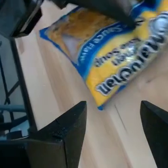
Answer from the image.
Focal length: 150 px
Robot, is the packet at x=122, y=60 under 0.9 in from your finger tips?
Answer:
No
